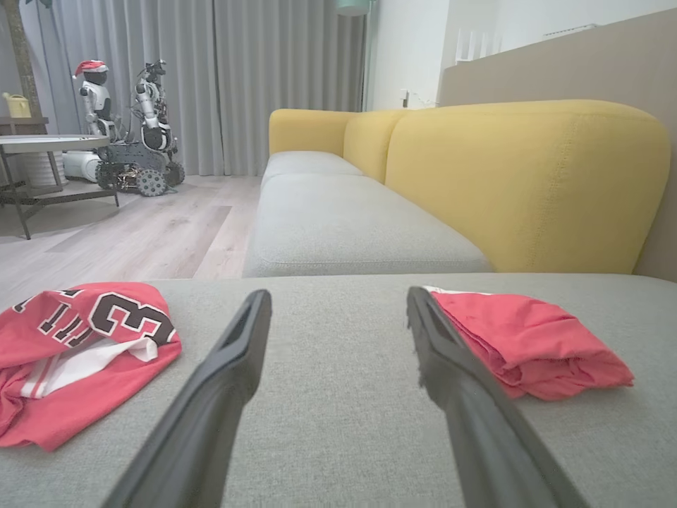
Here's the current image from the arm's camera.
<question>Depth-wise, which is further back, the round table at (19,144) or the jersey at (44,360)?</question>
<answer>the round table</answer>
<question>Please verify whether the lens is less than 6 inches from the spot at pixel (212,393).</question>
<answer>yep</answer>
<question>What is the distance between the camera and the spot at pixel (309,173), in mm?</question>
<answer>1654 millimeters</answer>
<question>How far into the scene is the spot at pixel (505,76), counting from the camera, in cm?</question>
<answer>133.3 centimeters</answer>
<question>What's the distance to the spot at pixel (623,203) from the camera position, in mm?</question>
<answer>712 millimeters</answer>
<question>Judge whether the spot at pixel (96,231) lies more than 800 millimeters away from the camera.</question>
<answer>yep</answer>
